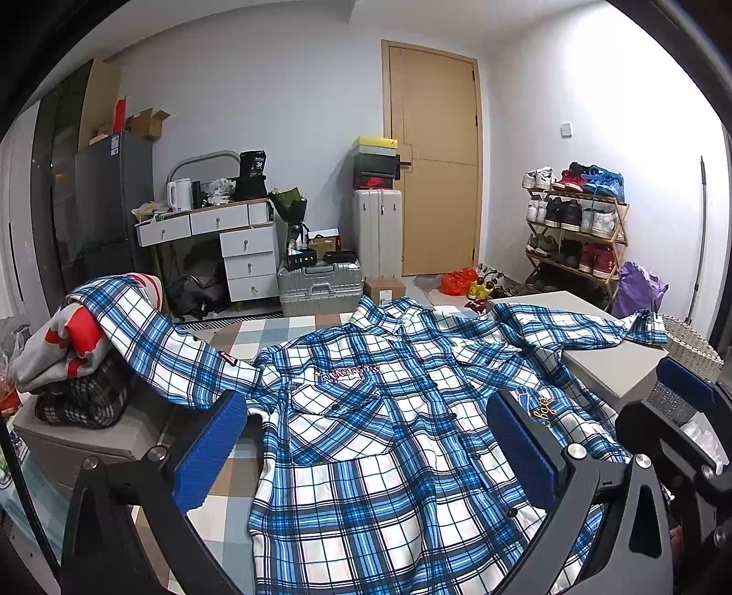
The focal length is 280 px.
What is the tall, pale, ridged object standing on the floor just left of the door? It is a suitcase.
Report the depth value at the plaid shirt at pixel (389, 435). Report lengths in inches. roughly 12.7 in
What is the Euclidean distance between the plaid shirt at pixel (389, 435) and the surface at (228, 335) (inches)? roughly 16.0 in
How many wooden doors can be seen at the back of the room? There is one wooden door.
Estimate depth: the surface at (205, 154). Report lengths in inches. roughly 60.9 in
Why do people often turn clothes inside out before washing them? It helps protect the outer surface from fading and wear.
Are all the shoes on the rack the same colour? No, they come in different colours, including red, white, black and blue.
